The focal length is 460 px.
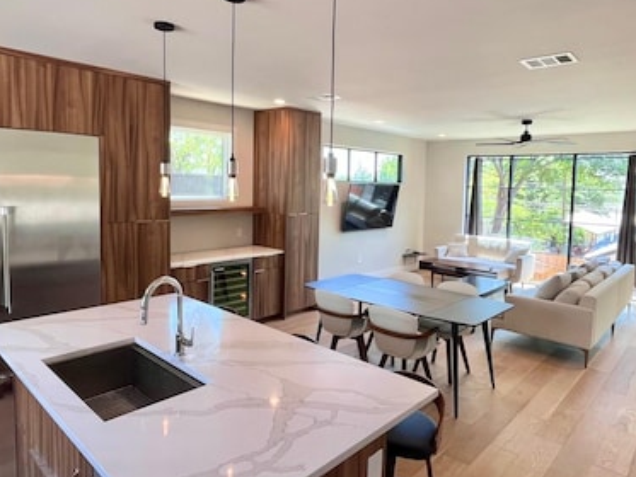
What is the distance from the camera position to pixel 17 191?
340cm

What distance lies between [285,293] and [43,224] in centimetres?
286

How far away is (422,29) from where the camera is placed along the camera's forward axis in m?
2.66

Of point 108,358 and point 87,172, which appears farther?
point 87,172

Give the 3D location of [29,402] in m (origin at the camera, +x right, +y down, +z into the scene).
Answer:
(-1.16, 0.66, 1.94)

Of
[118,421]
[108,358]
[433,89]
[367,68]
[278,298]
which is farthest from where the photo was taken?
[278,298]

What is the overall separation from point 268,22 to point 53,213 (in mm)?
2232

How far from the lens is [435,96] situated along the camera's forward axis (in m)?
4.55

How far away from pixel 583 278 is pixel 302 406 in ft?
14.8

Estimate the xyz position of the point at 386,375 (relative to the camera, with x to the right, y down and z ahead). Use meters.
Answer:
(0.29, 0.56, 1.90)

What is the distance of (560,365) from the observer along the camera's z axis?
14.2ft

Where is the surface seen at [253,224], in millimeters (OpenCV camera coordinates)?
(-819, -202, 5991)

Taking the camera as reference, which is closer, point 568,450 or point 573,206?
point 568,450

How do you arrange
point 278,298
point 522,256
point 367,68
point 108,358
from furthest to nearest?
point 522,256 → point 278,298 → point 367,68 → point 108,358

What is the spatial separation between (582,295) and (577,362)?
66 cm

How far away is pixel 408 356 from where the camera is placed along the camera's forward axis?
3366mm

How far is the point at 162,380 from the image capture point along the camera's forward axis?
2.15 m

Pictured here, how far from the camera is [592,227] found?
7.13 meters

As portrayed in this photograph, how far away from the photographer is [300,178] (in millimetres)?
5696

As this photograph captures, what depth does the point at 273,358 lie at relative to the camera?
206 centimetres

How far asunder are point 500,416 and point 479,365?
0.98 metres

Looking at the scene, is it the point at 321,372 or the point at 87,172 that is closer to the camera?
the point at 321,372

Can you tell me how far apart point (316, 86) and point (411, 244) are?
5260 millimetres
